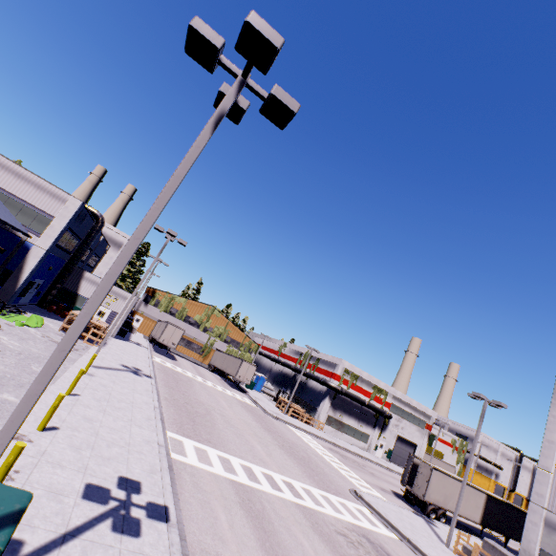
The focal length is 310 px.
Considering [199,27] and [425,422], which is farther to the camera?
[425,422]

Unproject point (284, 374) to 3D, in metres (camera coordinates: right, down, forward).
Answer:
(1.15, 19.47, 62.06)

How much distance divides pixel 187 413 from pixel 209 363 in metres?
37.7

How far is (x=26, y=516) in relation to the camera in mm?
6424

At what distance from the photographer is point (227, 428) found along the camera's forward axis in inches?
875

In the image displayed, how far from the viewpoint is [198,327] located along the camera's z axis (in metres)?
57.4

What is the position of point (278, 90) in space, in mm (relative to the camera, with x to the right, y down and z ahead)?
(1, -3676, 5951)

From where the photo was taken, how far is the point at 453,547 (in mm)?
20860

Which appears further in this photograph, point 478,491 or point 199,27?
point 478,491

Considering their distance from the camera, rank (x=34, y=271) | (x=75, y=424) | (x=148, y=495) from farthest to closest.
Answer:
1. (x=34, y=271)
2. (x=75, y=424)
3. (x=148, y=495)

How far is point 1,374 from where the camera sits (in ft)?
40.3

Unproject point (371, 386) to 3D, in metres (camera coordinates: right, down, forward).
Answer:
(15.29, 17.97, 51.21)

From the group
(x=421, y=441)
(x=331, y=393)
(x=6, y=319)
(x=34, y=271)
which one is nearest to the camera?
(x=6, y=319)

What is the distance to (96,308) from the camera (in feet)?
15.3

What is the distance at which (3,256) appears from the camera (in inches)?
925

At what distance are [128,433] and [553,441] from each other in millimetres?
30970

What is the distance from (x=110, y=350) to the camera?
26.3m

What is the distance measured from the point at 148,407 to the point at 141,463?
21.7ft

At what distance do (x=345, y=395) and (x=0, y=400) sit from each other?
44.6 metres

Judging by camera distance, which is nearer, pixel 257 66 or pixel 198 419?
pixel 257 66

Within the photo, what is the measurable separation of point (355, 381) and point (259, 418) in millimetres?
23252

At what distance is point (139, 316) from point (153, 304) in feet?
10.0

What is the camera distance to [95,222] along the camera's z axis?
32345mm
